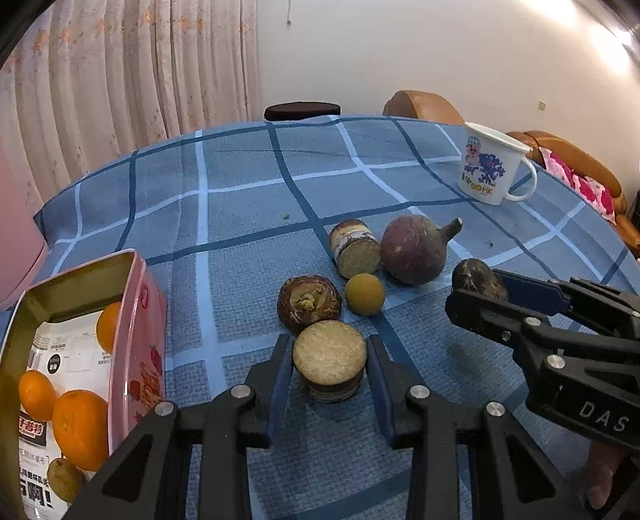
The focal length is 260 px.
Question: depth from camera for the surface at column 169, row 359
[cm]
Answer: 13 centimetres

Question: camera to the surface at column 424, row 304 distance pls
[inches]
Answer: 7 inches

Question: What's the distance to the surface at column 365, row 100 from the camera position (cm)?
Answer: 209 centimetres

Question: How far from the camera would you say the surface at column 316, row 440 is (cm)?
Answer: 10 centimetres

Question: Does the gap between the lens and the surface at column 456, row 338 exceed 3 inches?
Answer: yes

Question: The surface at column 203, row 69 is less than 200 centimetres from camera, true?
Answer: yes

